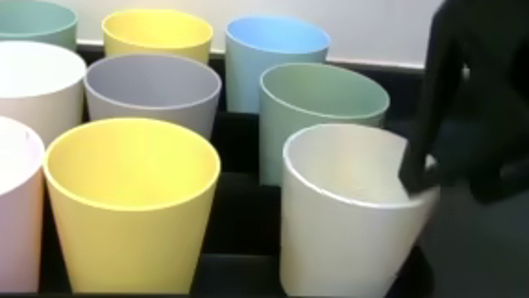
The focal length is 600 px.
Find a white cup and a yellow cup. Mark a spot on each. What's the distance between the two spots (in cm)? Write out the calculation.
White cup: at (356, 221), depth: about 25.1 cm
Yellow cup: at (134, 167), depth: about 29.0 cm
Difference in the image plane: about 10.3 cm
Depth difference = 29.0 - 25.1 = 3.9 cm
Distance = sqrt(difference in the image plane^2 + depth difference^2) = sqrt(10.3^2 + 3.9^2) = 11.0 cm
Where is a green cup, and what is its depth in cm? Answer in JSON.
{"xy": [319, 93], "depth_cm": 37.1}
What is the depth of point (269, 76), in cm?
35.4
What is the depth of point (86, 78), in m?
0.317
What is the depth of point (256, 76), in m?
0.399
